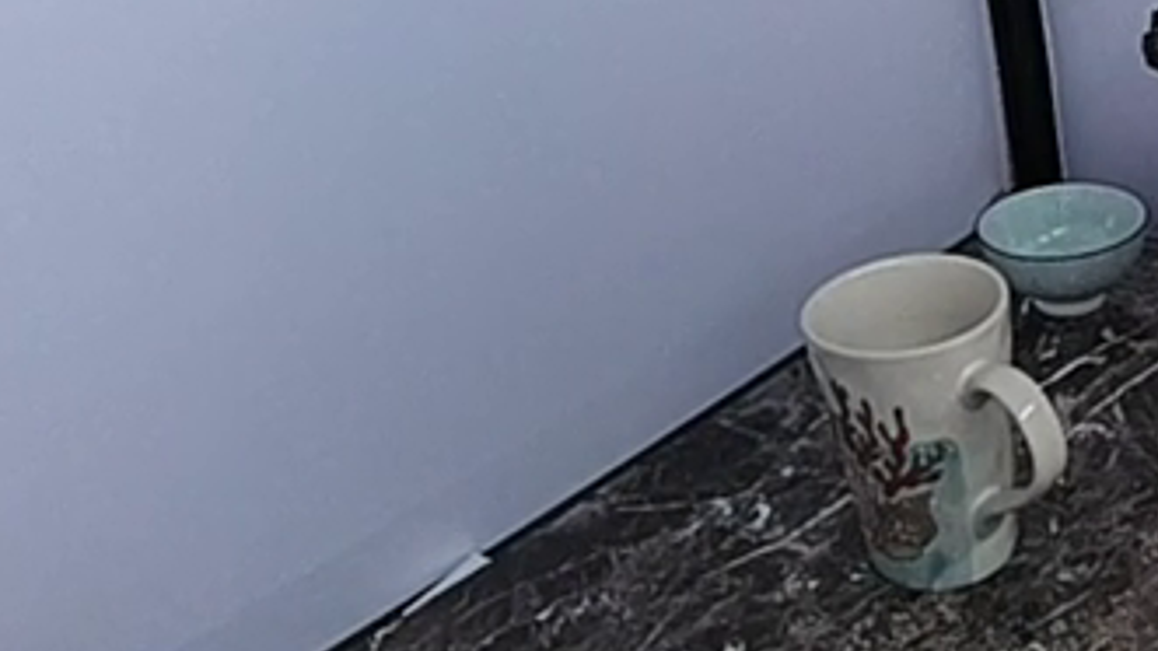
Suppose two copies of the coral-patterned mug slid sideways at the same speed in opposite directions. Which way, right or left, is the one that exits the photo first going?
Right
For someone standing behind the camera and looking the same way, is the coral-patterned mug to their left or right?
Right
